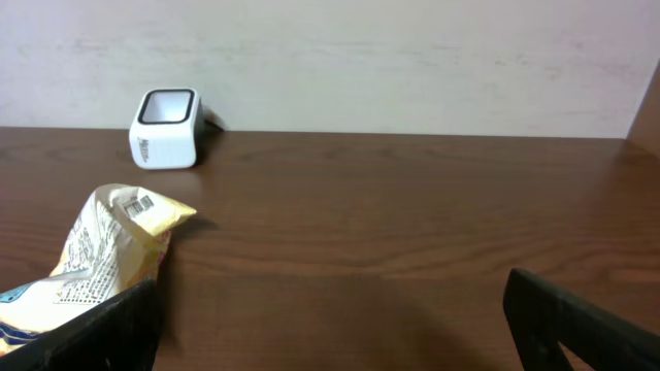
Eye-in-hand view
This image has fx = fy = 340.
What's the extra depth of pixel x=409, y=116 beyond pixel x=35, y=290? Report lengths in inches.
approximately 14.0 inches
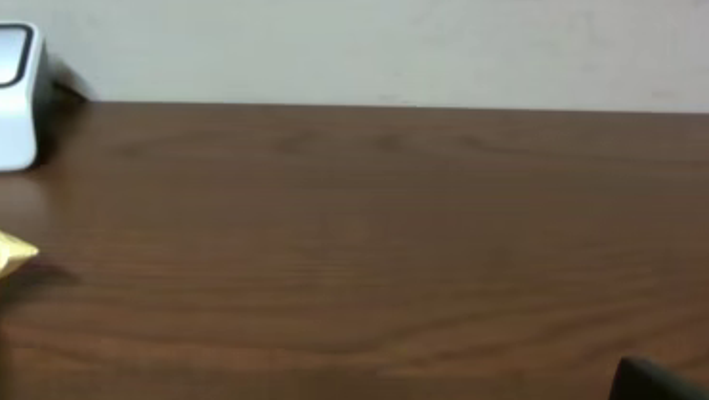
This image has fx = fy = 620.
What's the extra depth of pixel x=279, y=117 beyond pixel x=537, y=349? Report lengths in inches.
approximately 9.0 inches
